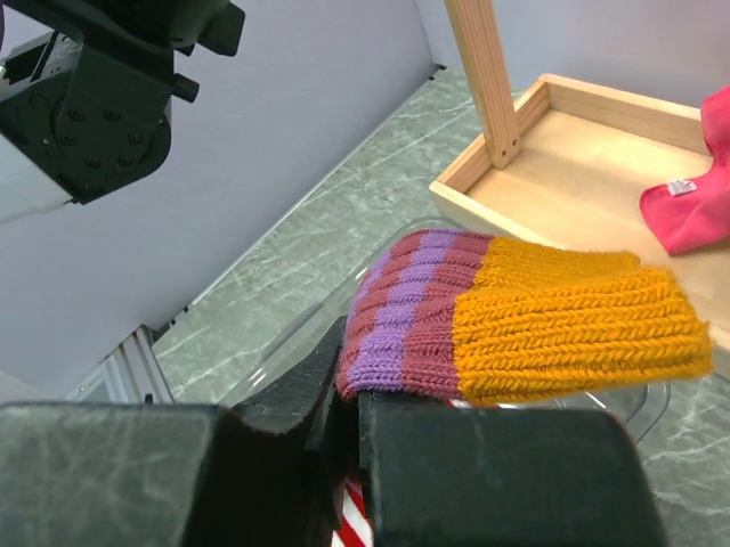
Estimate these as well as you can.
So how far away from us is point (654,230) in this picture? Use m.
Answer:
Close to 0.481 m.
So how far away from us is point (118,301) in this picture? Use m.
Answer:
Close to 0.713 m.
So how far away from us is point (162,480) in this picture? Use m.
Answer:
Close to 0.030 m.
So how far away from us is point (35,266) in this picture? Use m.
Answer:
Close to 0.615 m.
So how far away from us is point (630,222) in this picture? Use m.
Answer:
Close to 0.501 m.
